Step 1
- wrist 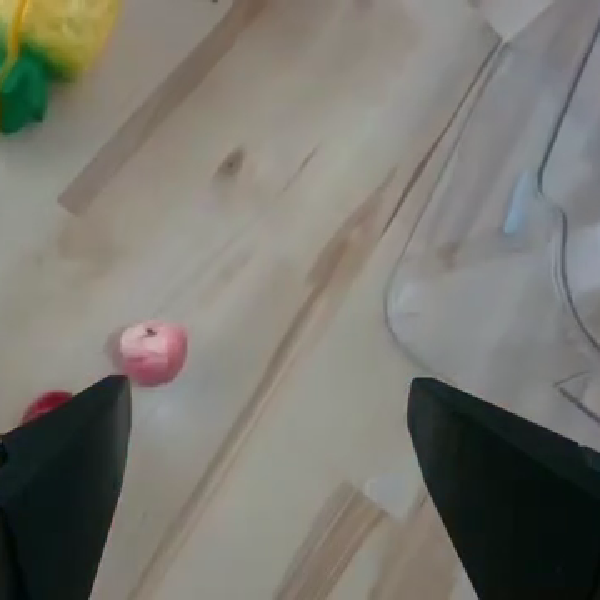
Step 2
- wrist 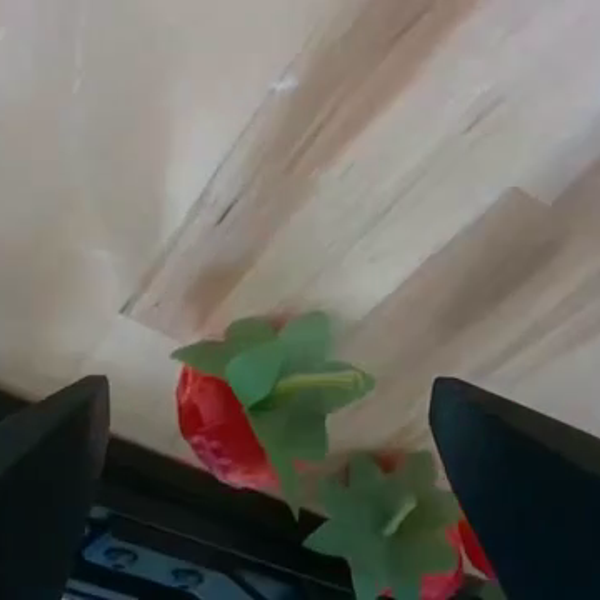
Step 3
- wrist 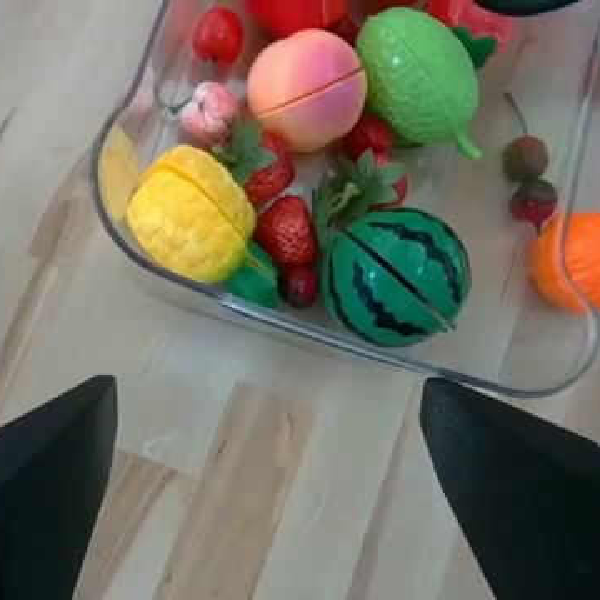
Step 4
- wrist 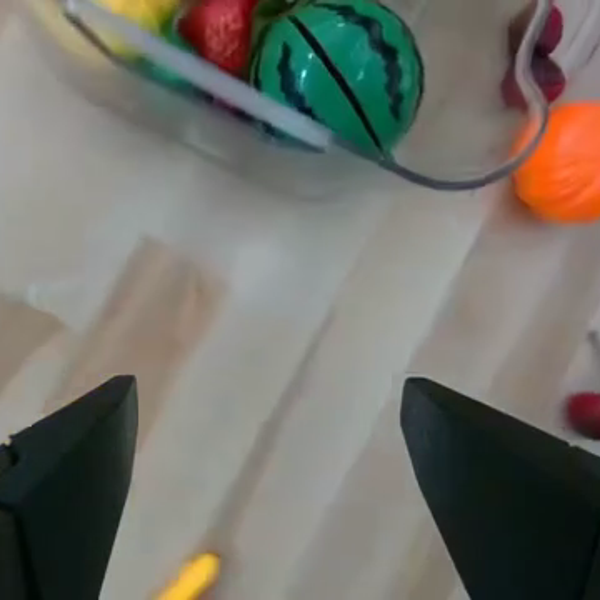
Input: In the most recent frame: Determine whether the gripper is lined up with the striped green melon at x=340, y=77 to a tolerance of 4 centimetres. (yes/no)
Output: No
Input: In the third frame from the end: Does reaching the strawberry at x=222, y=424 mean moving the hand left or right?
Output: Left
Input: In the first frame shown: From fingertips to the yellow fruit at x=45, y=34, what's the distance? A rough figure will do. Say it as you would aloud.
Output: Sixteen centimetres
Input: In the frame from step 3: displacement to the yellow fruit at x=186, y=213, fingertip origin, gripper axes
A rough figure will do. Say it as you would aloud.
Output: Left three centimetres, up two centimetres, forward twelve centimetres
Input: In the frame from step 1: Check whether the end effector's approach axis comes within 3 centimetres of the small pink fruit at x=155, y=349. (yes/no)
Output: No
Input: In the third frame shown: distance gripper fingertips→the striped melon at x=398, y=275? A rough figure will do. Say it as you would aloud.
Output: Thirteen centimetres
